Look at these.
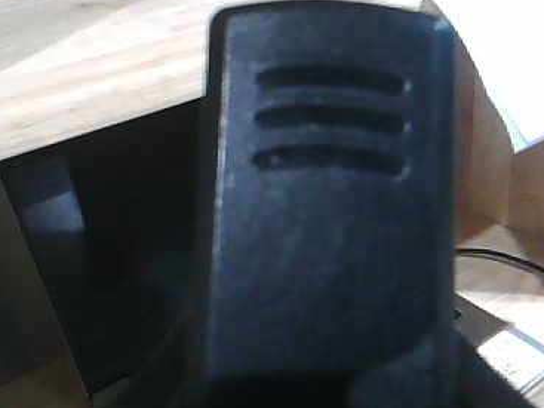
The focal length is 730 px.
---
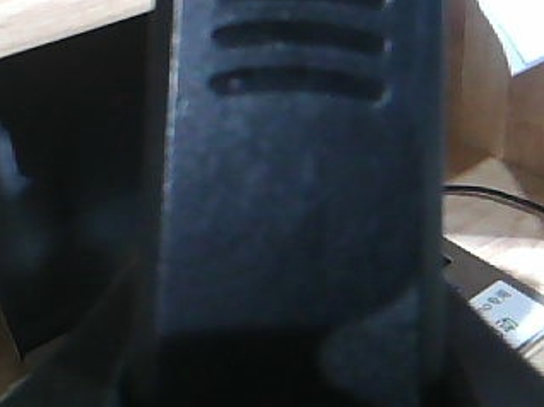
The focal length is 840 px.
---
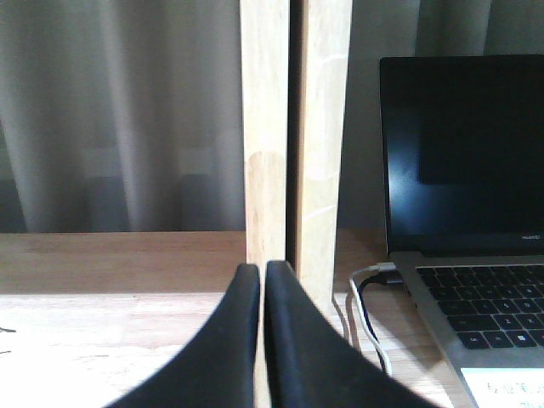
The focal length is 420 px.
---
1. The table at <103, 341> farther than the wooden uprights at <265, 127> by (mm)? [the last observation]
191 millimeters
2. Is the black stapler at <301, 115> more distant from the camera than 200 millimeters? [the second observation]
no
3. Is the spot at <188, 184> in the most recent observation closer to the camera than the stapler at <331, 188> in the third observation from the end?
no
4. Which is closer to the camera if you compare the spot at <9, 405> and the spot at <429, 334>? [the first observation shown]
the spot at <429, 334>
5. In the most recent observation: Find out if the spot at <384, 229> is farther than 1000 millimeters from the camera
no
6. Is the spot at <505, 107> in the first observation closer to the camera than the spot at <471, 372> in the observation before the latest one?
no
